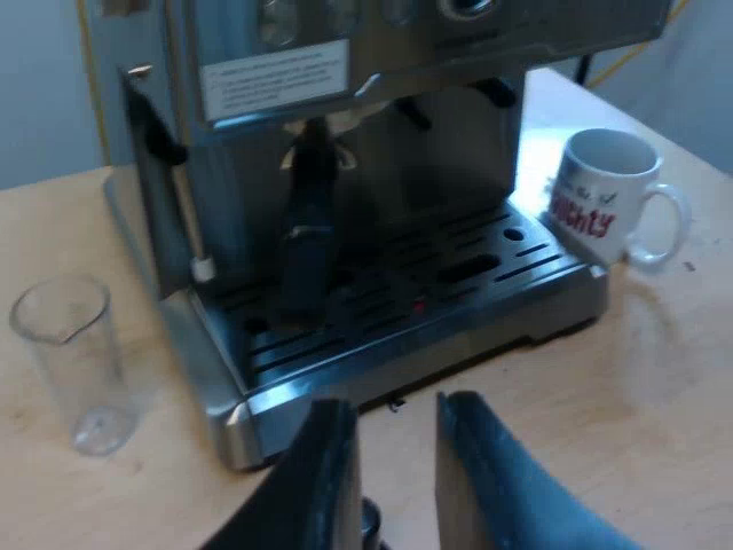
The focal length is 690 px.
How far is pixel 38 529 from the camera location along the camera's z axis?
1.352ft

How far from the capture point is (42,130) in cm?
105.1

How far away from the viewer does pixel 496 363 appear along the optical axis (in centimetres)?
52.8

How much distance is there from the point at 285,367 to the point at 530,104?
0.554 m

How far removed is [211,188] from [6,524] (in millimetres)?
235

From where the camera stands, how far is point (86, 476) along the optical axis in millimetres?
440

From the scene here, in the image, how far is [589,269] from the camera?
0.529 meters

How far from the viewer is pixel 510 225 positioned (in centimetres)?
56.4

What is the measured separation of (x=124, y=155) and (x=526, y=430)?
0.332 meters

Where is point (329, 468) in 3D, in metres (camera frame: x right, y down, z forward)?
(-0.006, 0.023, 0.091)

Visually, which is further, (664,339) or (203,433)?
(664,339)

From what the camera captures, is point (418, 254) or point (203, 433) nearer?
point (203, 433)

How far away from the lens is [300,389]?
0.431 meters

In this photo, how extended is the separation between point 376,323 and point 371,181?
11.4 cm

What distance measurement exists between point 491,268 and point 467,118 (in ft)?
0.385

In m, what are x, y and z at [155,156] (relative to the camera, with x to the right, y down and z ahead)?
(-0.134, -0.083, 0.425)

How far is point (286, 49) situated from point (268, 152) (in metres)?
0.146

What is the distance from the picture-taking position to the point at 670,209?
696 mm

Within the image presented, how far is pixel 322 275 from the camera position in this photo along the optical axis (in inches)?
11.81

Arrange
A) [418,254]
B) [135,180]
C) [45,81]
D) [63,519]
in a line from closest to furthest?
[63,519] → [135,180] → [418,254] → [45,81]

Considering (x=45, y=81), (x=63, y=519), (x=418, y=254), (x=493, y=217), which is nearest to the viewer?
(x=63, y=519)

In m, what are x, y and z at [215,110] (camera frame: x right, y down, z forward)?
(-0.071, -0.080, 0.309)

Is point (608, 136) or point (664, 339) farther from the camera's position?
point (608, 136)
